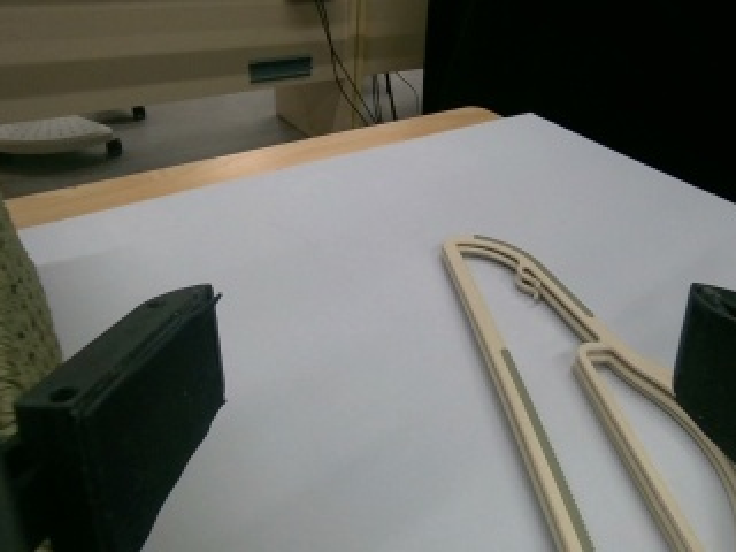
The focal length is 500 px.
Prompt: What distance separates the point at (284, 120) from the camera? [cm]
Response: 211.6 cm.

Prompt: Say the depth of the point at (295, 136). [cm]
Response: 199.5 cm.

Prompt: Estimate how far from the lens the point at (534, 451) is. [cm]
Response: 25.8 cm.

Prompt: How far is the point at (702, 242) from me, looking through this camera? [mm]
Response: 450 mm.

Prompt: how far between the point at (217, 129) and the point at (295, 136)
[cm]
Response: 31.0 cm.

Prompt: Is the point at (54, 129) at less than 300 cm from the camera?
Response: Yes.

